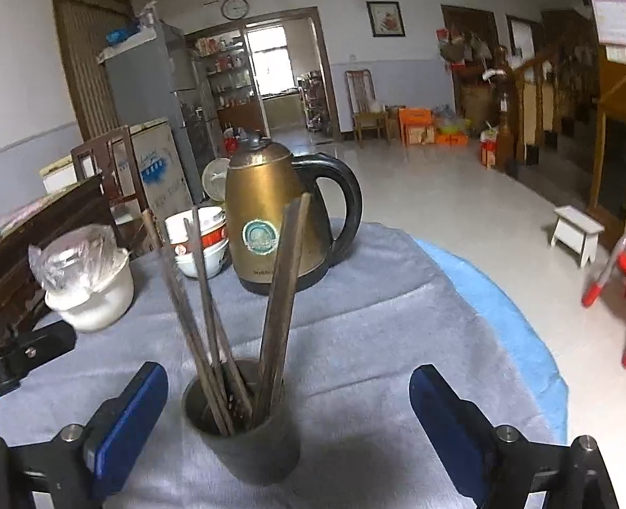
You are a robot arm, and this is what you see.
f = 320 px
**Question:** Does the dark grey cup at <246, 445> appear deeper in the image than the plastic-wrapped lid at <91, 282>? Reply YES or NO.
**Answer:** NO

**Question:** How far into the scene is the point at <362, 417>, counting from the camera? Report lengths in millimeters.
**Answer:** About 287 millimeters

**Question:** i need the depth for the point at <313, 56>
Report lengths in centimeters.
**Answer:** About 397.6 centimeters

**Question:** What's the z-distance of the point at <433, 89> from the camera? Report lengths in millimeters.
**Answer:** About 4023 millimeters

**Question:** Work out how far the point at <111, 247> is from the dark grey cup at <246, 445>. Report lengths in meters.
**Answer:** About 0.440 meters

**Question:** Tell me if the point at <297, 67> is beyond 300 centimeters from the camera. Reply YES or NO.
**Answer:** YES

